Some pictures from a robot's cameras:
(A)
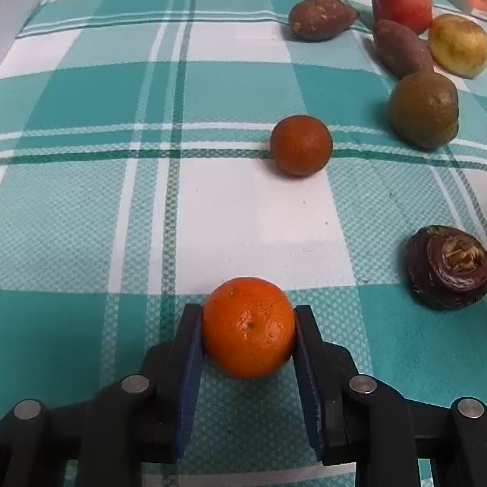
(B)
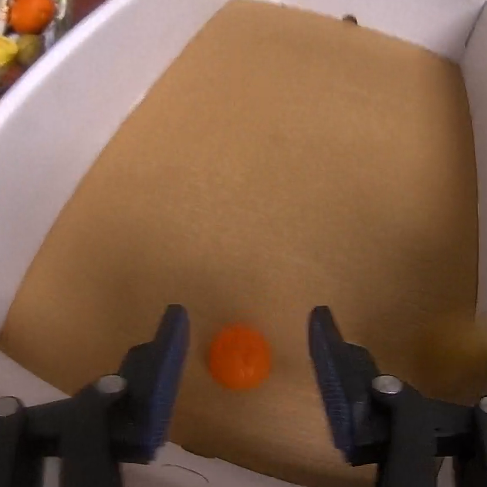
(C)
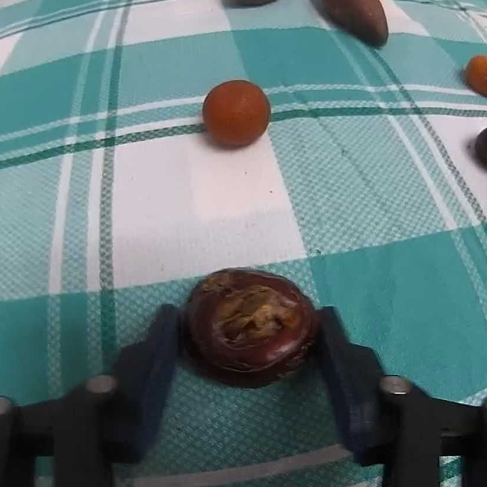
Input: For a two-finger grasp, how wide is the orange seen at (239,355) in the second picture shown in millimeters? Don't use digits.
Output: thirty-four millimetres
